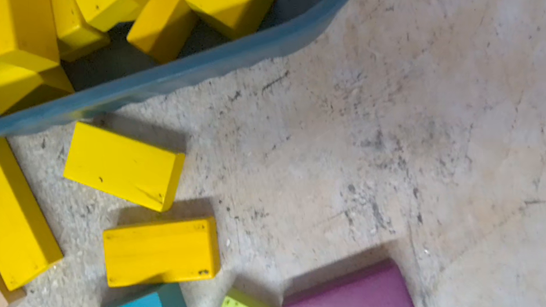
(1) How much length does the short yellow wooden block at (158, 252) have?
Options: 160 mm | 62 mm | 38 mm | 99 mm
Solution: 62 mm
